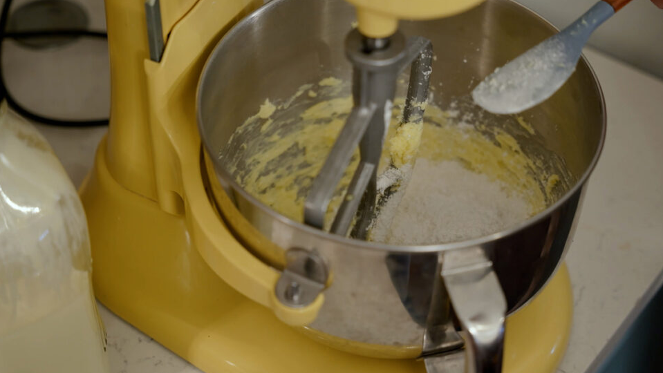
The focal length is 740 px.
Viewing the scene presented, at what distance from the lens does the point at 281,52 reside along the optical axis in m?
0.53

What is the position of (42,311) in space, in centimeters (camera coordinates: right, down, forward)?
(-17, 8, 45)

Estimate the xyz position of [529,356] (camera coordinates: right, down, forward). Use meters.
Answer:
(0.14, 0.12, 0.50)

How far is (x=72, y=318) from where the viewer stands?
465mm

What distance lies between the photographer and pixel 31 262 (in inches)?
16.7

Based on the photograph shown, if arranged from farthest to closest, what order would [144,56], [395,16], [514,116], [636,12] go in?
[636,12]
[514,116]
[144,56]
[395,16]

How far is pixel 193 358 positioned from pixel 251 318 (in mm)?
50

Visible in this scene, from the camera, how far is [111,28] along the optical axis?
48 cm

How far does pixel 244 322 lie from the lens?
0.52 metres

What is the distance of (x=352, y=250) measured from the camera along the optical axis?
0.37 metres

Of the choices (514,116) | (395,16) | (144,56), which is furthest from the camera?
(514,116)

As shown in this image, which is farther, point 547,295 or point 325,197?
point 547,295

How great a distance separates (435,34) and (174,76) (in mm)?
205

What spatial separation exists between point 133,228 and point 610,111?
0.46m

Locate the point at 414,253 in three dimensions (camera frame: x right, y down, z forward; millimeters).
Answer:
(41, 33, 364)

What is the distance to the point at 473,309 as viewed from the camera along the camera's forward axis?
14.6 inches

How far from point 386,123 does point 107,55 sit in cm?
46

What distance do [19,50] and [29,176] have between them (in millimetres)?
414

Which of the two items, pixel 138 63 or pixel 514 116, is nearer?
pixel 138 63

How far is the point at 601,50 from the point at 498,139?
0.25 metres

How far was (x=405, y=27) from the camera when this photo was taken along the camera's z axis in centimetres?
55

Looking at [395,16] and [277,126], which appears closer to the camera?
[395,16]

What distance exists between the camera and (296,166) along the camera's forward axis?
63 centimetres
